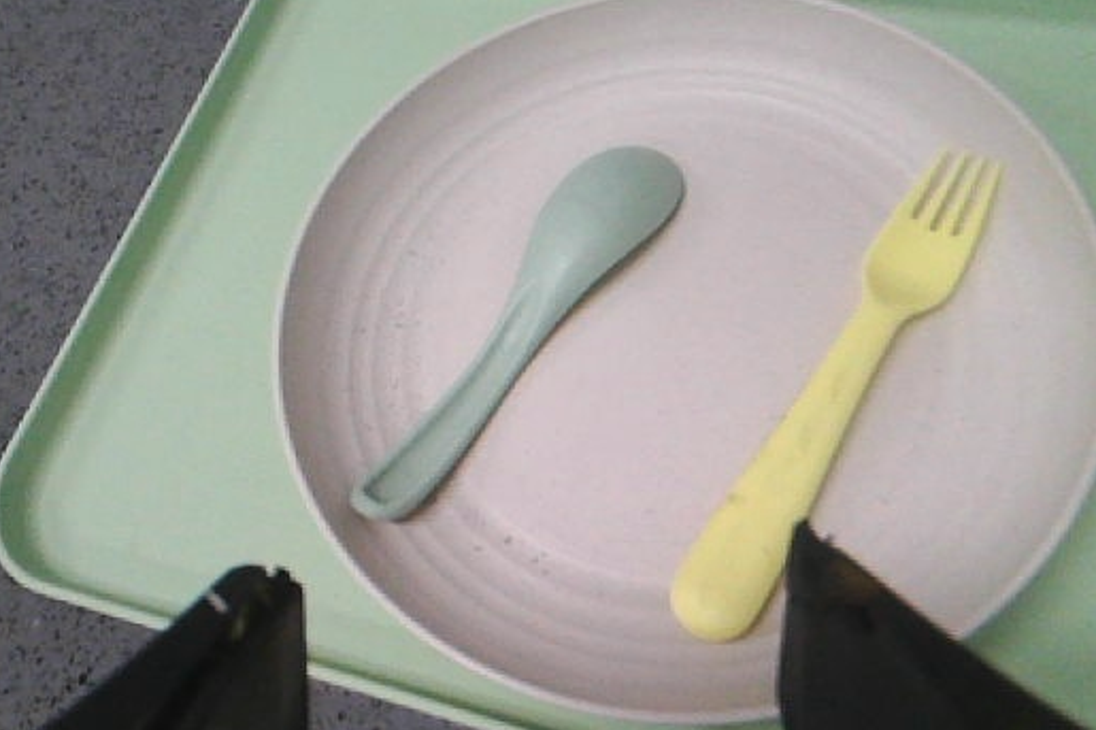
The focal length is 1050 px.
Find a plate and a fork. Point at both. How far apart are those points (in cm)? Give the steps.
Plate: at (799, 107), depth ~ 33.5 cm
Fork: at (726, 575), depth ~ 26.9 cm
Offset across the image ~ 14.0 cm
Depth offset = 33.5 - 26.9 = 6.6 cm
Distance = sqrt(offset across the image**2 + depth offset**2) = sqrt(14.0**2 + 6.6**2) = 15.5 cm
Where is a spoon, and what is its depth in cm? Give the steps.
Location: (622, 192)
Edges: (351, 506), (655, 152)
Size in pixels = sqrt((655 - 351)**2 + (506 - 152)**2) = 467 px
Real size ~ 14.5 cm
Distance = focal length * real size / size in pixels = 1050 * 14.5 / 467 = 32.6 cm
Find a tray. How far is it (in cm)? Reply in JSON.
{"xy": [145, 479], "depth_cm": 32.3}
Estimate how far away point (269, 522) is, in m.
0.309
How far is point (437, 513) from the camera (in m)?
0.296
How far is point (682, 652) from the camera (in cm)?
26.4
